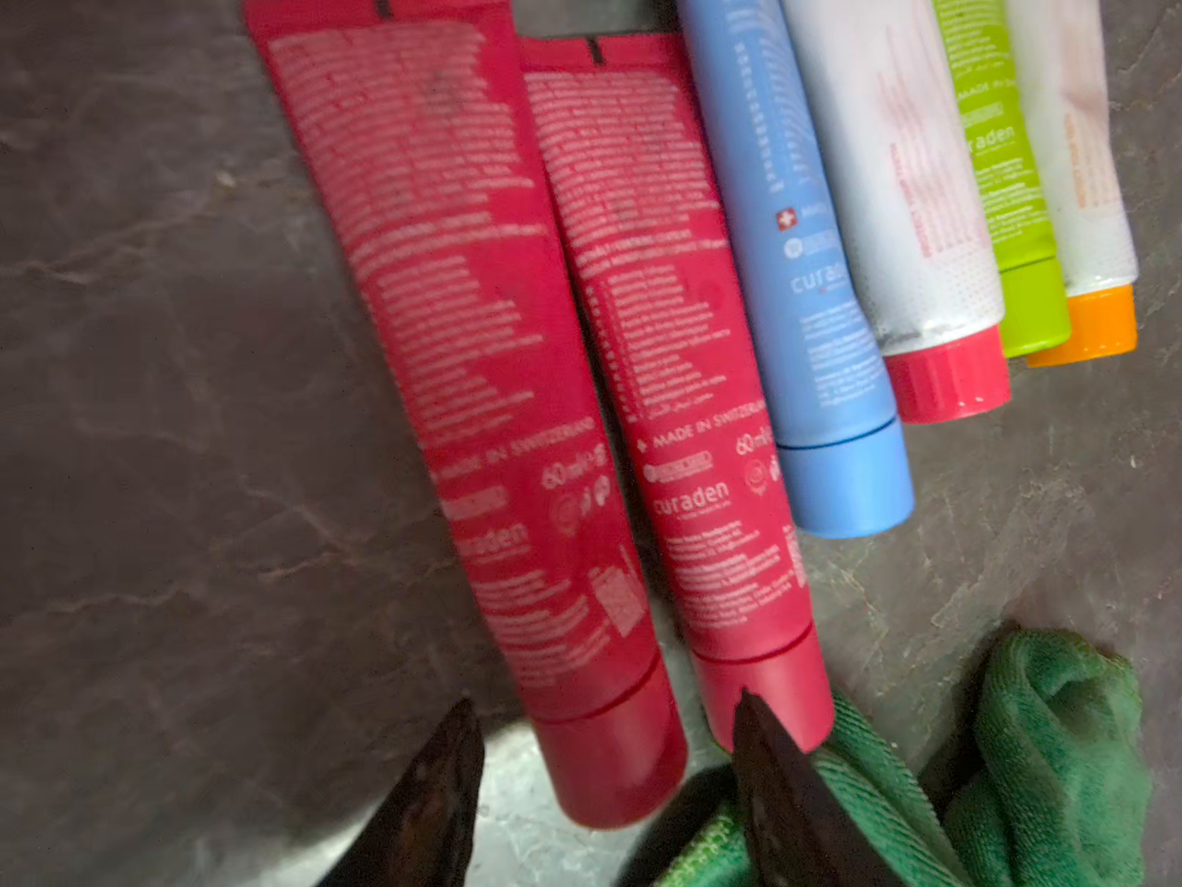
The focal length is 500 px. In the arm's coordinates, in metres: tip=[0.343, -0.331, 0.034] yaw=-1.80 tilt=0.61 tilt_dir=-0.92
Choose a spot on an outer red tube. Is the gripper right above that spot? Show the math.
Outer red tube: at (487, 385)
Where the gripper would land: (609, 721)
Gap right in the image: about -0.023 m
Gap up in the image: about 0.059 m
Image right, in the arm's axes = (cos(yaw), sin(yaw)) = (cos(-1.80), sin(-1.80)) = (-0.227, -0.974)
Image up, in the arm's axes = (-sin(yaw), cos(yaw)) = (0.974, -0.227)
Move = gap right * image right + gap up * image up = -0.023 * (-0.227, -0.974) + 0.059 * (0.974, -0.227) = (0.063, 0.009) m
Goal = tip + move = (0.343, -0.331) + (0.063, 0.009) = (0.406, -0.322) m
Length of the move = sqrt(0.063^2 + 0.009^2) = 0.064 m
Lined up (within 0.02 m)? 0.064 >= 0.02, so no
